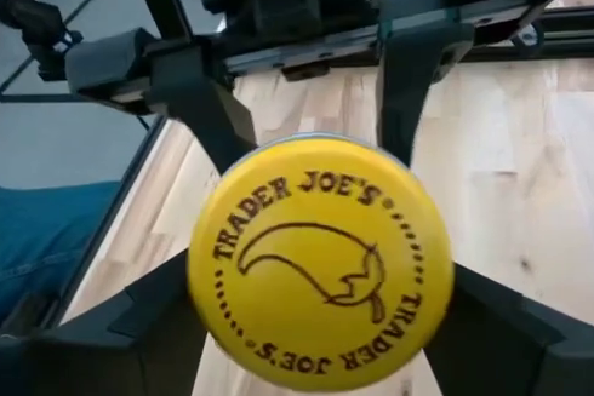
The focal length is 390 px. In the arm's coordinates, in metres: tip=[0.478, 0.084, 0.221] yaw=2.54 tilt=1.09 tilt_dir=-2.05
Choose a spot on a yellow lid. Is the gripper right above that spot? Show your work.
Yellow lid: at (323, 267)
Where the gripper would land: (312, 260)
Error right in the image ≈ 0.005 m
Error up in the image ≈ -0.021 m
Image right, in the arm's axes = (cos(yaw), sin(yaw)) = (cos(2.54), sin(2.54)) = (-0.824, 0.566)
Image up, in the arm's axes = (-sin(yaw), cos(yaw)) = (-0.566, -0.824)
Move = error right × image right + error up × image up = 0.005 × (-0.824, 0.566) + (-0.021) × (-0.566, -0.824) = (0.008, 0.020) m
Goal = tip + move = (0.478, 0.084) + (0.008, 0.020) = (0.486, 0.104) m
Length of the move = √(0.008² + 0.020²) = 0.022 m
Lined up (within 0.02 m)? 0.022 ≥ 0.02, so no
